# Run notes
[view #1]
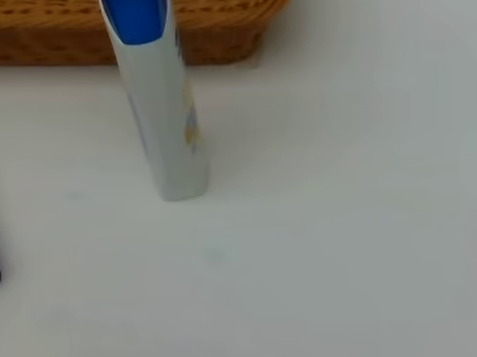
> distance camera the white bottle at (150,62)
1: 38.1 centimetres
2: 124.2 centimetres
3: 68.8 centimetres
1
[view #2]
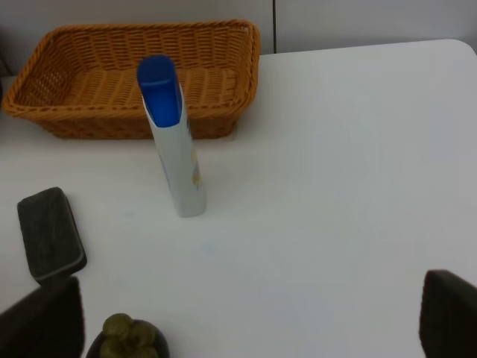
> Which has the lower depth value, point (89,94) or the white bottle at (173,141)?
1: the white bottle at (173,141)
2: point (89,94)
1
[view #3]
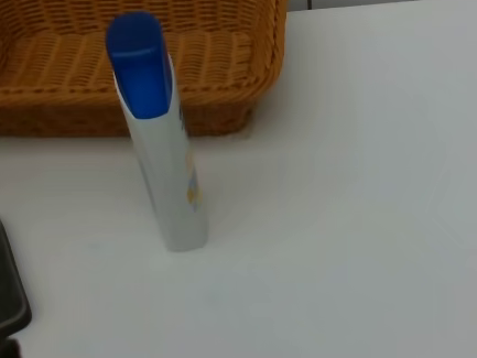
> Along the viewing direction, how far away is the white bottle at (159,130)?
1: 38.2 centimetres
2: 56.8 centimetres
1
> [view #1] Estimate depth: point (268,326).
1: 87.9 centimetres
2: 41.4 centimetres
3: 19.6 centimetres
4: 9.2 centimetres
2
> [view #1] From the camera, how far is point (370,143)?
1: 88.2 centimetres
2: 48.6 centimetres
2
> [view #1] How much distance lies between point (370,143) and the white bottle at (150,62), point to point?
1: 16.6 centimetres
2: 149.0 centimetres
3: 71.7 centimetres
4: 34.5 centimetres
1
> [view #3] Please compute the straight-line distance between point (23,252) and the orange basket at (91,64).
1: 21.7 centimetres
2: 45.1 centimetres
1
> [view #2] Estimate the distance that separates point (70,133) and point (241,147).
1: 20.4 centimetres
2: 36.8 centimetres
1
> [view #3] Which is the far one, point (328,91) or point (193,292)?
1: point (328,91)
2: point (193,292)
1
